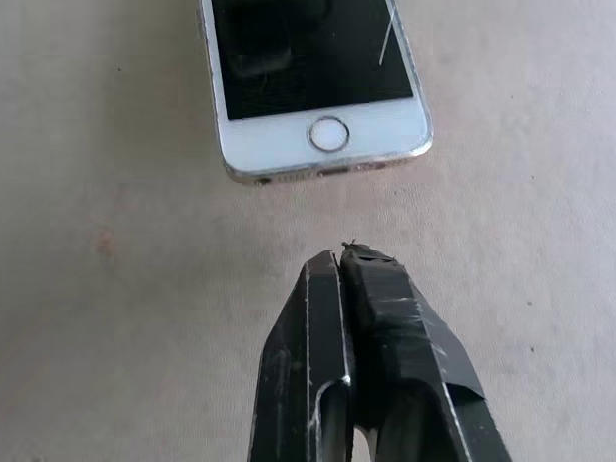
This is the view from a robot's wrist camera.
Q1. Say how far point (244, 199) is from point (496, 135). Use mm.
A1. 87

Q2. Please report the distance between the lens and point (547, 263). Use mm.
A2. 125

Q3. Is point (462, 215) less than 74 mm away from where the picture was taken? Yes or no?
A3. no

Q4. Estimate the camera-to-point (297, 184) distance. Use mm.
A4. 121

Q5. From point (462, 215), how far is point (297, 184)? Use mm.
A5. 54

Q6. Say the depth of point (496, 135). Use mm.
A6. 133

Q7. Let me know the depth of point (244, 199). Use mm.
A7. 119

